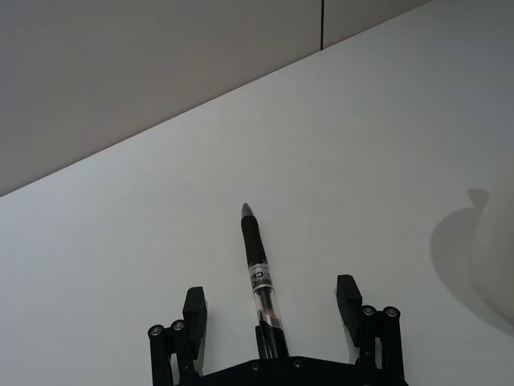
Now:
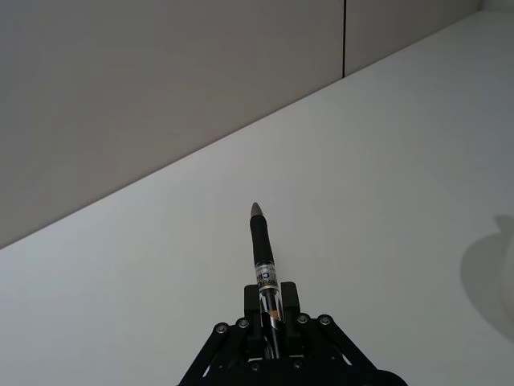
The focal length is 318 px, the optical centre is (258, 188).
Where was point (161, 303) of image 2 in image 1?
[114, 272]
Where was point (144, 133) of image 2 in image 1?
[101, 86]
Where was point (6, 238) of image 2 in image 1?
out of view
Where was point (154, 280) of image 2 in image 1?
[107, 247]
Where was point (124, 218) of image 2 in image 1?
[78, 180]
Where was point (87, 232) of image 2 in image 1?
[33, 196]
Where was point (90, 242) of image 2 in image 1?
[36, 206]
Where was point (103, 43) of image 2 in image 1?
out of view
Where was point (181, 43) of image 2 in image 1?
out of view
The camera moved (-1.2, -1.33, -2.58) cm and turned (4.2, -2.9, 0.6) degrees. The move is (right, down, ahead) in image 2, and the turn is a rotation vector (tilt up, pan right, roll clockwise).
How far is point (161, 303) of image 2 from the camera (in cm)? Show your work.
Same point in image 1: (114, 272)
Lens distortion: small
Corrected for the turn = (114, 272) rotated by (-4.2, 2.9, -0.6) degrees = (131, 297)
Shift in x = 131 − 161 = -30 px
Pixels from centre = 131 − 258 = -127 px
Depth = (focal length × move right − pixels from centre × move ahead) ÷ shift = (318 × (-1.2) − (-127) × (-2.58)) ÷ (-30) = (-381.6 − 327.66) ÷ (-30) = -709.26 ÷ (-30) = 23.6 cm
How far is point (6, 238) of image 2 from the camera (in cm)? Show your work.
Same point in image 1: out of view, so can't triangulate
Depth by eye ≈ 27.6 cm
